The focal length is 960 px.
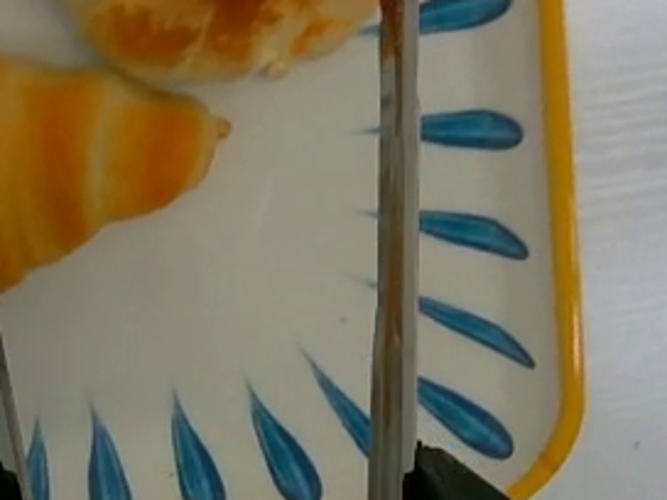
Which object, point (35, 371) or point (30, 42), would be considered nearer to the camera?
point (30, 42)

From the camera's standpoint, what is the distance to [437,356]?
316 millimetres

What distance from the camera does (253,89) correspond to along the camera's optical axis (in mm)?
285

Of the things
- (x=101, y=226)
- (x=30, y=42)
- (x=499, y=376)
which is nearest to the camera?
(x=30, y=42)

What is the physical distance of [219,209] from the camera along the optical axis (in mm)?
298

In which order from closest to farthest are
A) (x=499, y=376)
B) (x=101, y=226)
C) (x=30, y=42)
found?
(x=30, y=42) < (x=101, y=226) < (x=499, y=376)

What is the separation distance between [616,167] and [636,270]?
3.5 cm

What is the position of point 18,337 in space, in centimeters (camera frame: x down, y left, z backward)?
(2.8, 10.2, -30.2)

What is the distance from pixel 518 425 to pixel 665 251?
0.07m

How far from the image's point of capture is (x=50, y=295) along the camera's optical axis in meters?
0.30

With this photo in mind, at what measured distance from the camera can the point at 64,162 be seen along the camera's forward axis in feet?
0.85

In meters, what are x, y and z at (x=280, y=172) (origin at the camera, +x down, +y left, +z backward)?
(-0.023, 0.017, -0.296)

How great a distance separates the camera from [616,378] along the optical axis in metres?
0.33

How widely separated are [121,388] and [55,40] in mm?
112

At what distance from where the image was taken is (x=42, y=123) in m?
0.26

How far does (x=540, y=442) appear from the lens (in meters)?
0.33

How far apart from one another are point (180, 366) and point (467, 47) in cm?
13.2

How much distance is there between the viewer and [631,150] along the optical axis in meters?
0.30

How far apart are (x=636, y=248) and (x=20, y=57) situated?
0.20 meters

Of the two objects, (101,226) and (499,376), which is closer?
(101,226)

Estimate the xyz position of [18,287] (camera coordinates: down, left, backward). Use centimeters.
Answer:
(1.2, 10.0, -29.8)

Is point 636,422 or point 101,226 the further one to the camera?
point 636,422

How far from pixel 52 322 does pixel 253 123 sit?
0.296 ft
